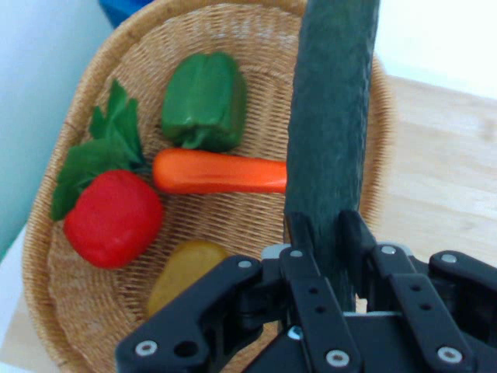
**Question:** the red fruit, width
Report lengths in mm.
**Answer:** It's about 68 millimetres across.

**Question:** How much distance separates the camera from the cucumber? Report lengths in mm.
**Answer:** It's about 189 millimetres away.

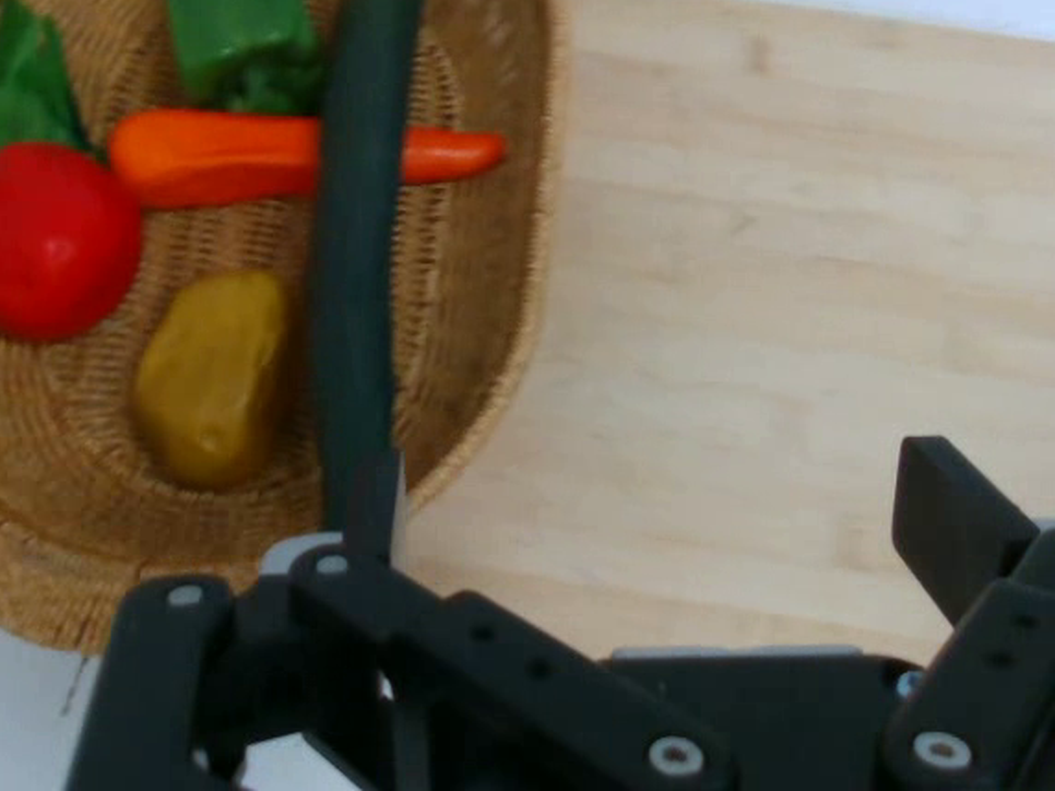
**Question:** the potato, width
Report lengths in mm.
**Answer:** It's about 59 millimetres across.

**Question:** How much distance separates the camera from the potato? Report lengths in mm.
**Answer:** It's about 435 millimetres away.

